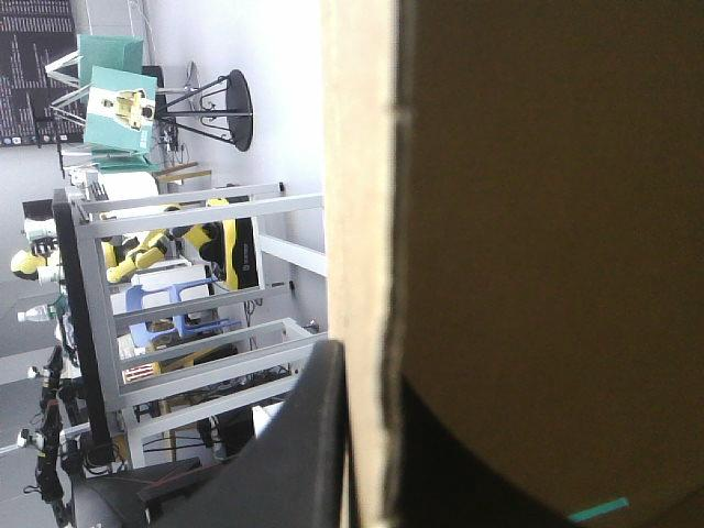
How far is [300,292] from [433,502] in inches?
104.62

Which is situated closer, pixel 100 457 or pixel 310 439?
pixel 310 439

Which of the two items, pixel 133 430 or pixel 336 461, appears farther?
pixel 133 430

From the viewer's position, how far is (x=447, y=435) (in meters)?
0.079

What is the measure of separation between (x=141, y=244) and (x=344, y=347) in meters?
3.210

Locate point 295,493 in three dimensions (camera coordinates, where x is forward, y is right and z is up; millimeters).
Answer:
(65, -6, -30)

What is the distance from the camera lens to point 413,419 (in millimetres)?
84

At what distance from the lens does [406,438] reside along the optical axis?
79 mm

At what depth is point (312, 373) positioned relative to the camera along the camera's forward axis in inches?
3.91

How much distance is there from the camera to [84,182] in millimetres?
3044

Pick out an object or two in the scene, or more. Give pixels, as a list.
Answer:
- box (529,221)

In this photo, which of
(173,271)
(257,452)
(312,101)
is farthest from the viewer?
(173,271)

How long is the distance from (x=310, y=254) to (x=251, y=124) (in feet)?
3.462

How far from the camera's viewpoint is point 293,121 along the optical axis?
249.4 centimetres

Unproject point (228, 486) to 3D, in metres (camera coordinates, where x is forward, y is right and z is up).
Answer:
(0.067, -0.015, -0.030)

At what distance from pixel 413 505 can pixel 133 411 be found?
1.914 metres

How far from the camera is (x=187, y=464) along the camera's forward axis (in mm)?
1490

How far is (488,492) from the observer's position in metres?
0.065
